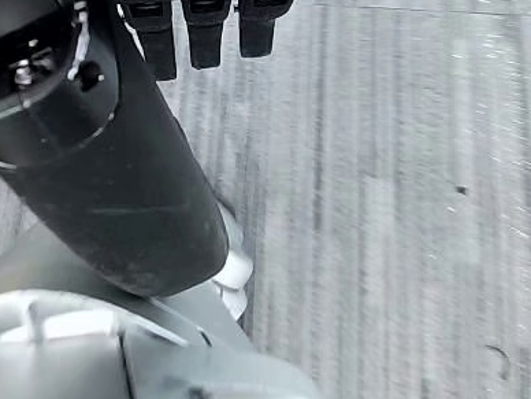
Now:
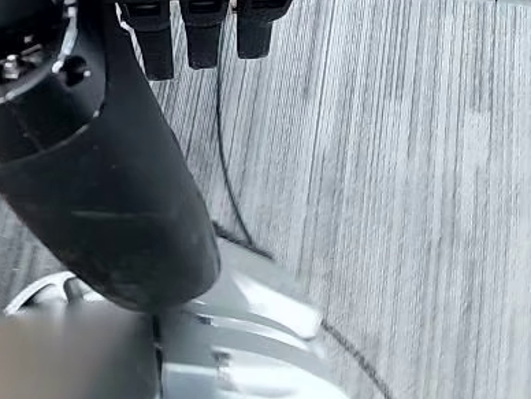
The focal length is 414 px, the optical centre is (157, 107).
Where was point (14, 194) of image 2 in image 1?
on the gripper
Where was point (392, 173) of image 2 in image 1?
hidden
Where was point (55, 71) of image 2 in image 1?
moved
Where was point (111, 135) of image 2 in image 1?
on the gripper
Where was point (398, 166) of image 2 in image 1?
hidden
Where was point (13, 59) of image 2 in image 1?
moved
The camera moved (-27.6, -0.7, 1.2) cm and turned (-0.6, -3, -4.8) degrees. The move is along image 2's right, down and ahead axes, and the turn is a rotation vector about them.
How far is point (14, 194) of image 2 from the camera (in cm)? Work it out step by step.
In image 1: it moves with the camera, so can't triangulate
Estimated depth ≈ 7.7 cm
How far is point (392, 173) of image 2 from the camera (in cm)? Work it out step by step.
In image 1: hidden, so can't triangulate
Estimated depth ≈ 55.0 cm
